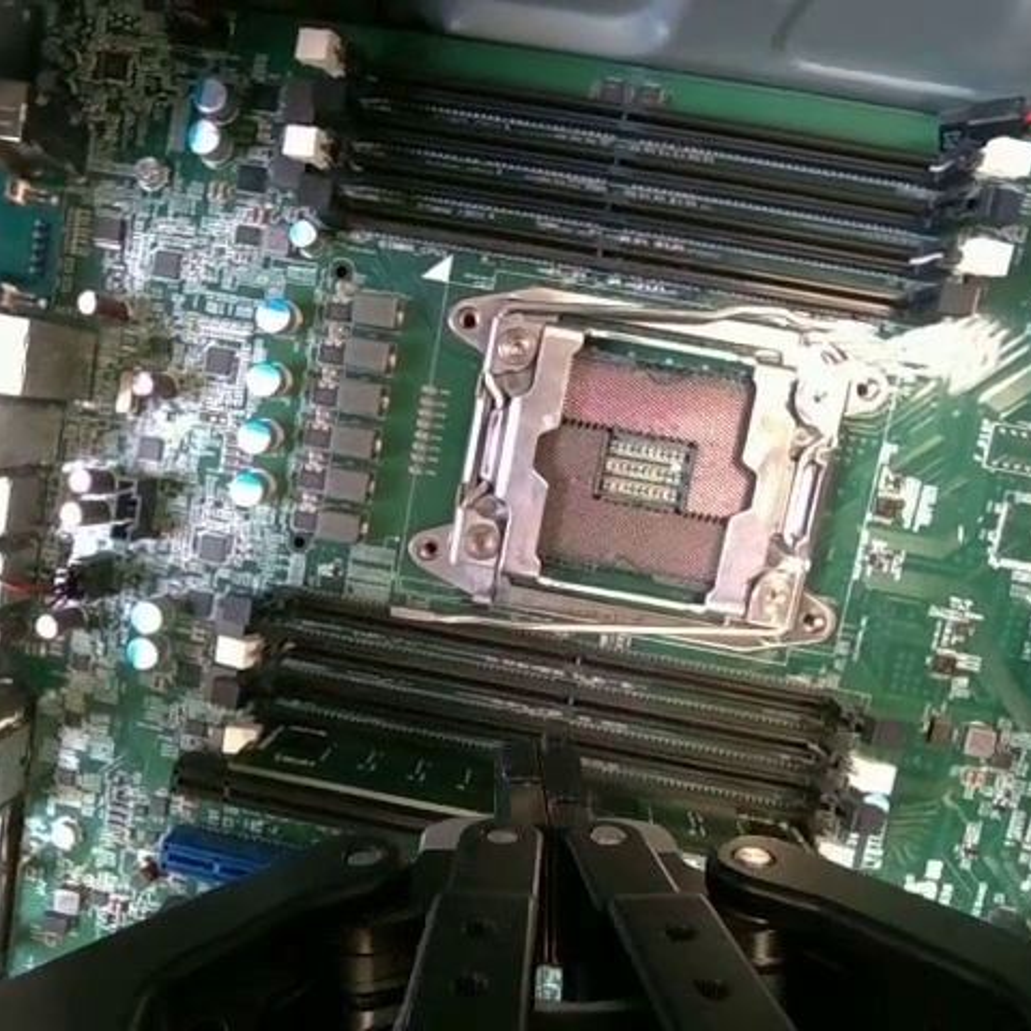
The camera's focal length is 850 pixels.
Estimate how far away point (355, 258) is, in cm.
20.1
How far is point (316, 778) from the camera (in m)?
0.183
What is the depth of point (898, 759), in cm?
20.0
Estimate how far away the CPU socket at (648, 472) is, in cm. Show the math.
Actual span: about 7.6 cm
Edge pixels: (628, 633), (669, 309)
Apparent span = sqrt((669 - 628)^2 + (633 - 309)^2) = 327 px
Depth = focal length * actual span / apparent span = 850 * 7.6 / 327 = 19.8 cm
